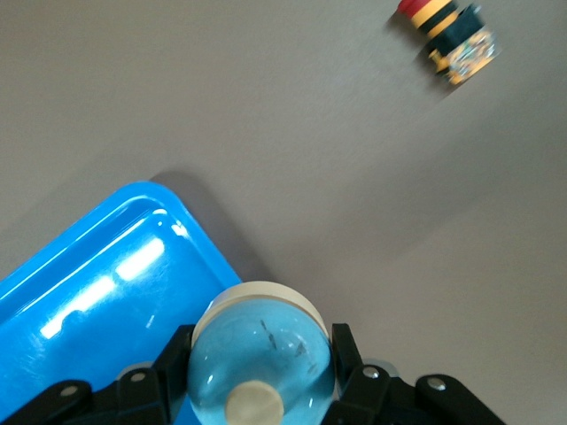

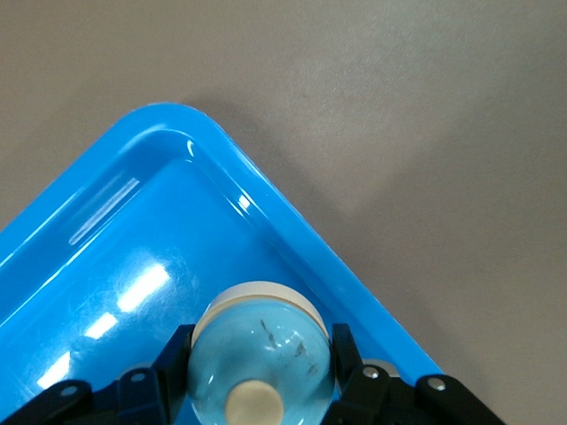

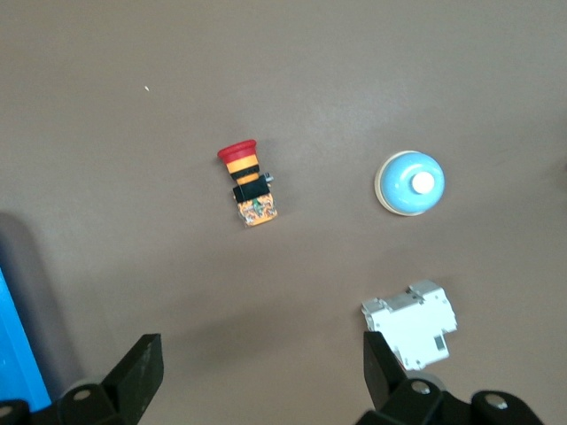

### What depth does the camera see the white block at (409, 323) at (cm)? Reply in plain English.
I'd estimate 32.3 cm.

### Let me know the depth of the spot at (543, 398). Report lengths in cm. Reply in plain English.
Somewhere near 37.0 cm.

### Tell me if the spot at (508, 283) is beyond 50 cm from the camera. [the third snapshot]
nope

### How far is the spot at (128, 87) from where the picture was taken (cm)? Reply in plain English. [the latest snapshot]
I'd say 33.3 cm.

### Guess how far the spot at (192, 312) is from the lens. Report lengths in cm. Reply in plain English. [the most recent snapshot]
That's 35.1 cm.

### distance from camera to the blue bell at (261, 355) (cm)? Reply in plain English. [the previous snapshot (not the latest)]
The blue bell at (261, 355) sits about 11.8 cm away.

